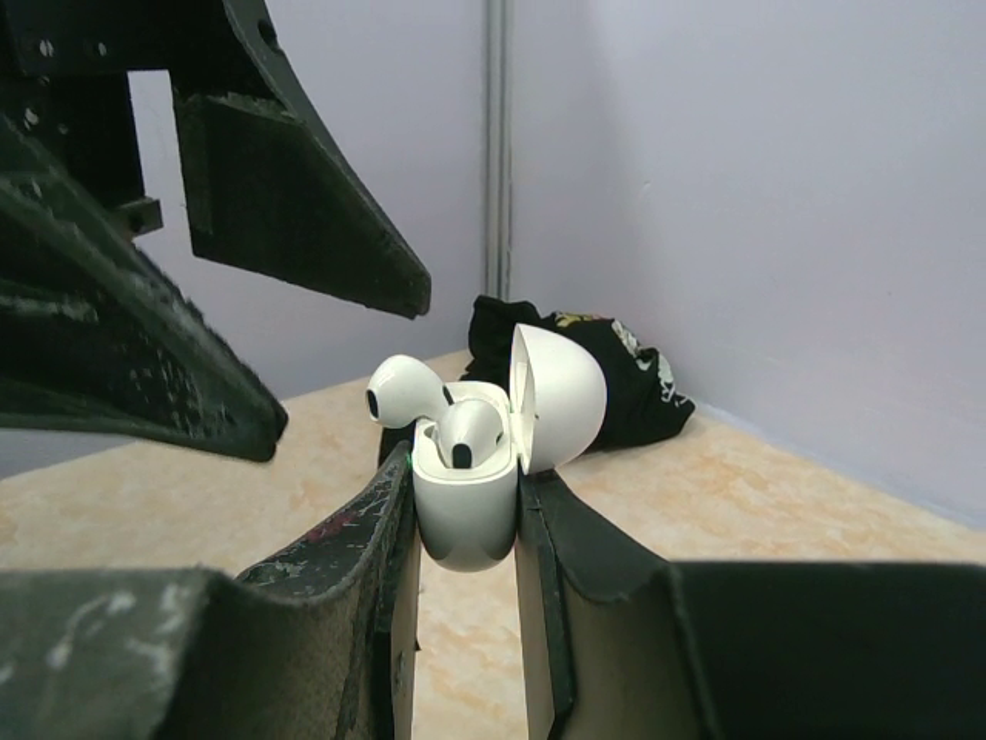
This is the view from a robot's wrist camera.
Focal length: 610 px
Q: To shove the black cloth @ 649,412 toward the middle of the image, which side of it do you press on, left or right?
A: right
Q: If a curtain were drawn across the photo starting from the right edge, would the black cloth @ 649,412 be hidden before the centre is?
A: yes
